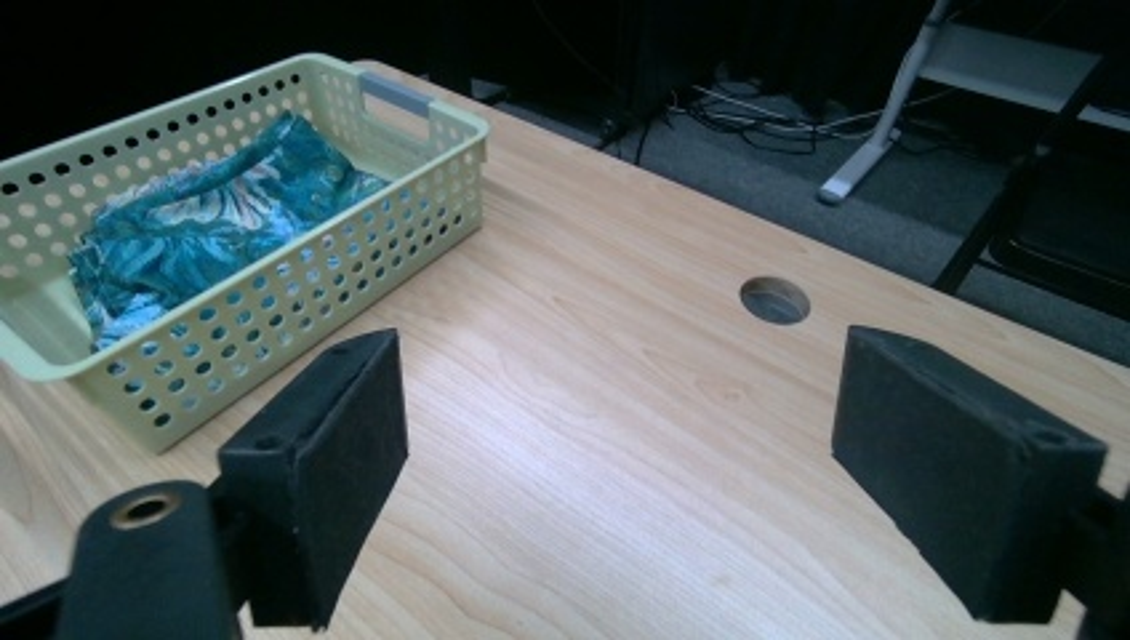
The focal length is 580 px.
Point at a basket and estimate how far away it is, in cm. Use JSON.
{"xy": [385, 222], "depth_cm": 36.6}
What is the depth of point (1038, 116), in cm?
169.3
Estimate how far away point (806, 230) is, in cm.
154.0
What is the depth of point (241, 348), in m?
0.323
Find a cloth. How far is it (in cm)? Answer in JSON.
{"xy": [201, 228], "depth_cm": 40.9}
